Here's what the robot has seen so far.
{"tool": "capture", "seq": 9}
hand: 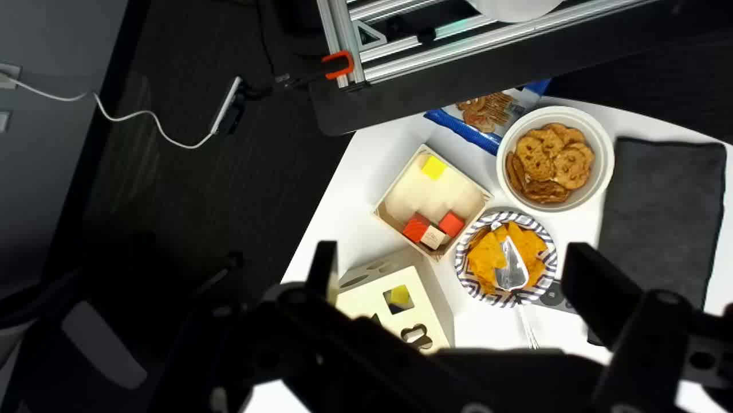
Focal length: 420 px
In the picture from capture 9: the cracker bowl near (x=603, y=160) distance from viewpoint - 58.9 centimetres
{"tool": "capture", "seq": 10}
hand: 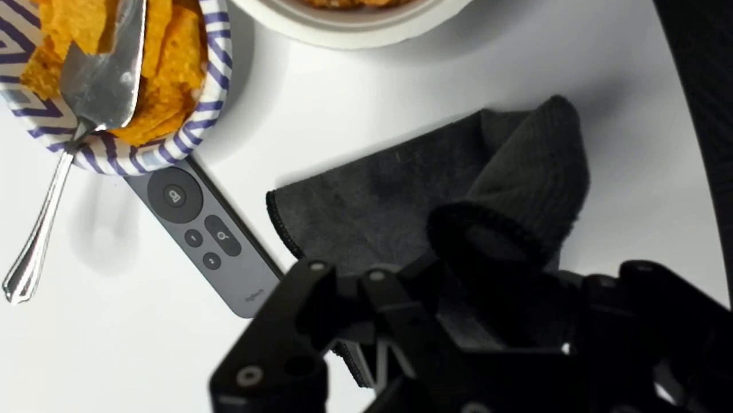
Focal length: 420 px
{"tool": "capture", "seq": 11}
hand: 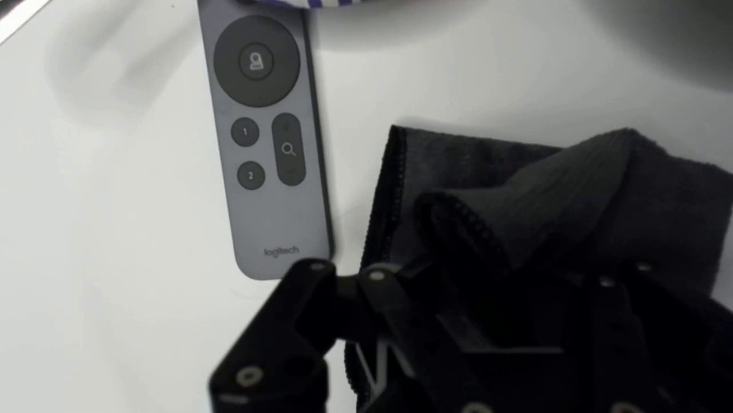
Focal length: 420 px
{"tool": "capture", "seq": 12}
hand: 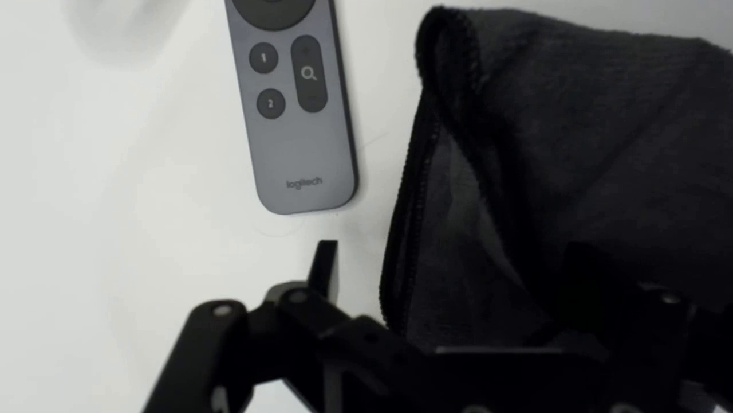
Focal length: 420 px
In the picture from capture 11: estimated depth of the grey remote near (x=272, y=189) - 19.8 centimetres
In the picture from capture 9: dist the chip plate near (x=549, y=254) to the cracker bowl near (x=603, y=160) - 15.6 centimetres
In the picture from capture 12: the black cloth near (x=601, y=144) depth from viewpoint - 15.8 centimetres
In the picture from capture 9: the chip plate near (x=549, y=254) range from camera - 63.7 centimetres
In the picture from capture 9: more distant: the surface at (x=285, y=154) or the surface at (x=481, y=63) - The surface at (x=285, y=154)
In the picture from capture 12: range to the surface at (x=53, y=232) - 22.0 centimetres
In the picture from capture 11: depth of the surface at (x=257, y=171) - 19.7 centimetres
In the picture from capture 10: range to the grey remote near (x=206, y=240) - 28.9 centimetres
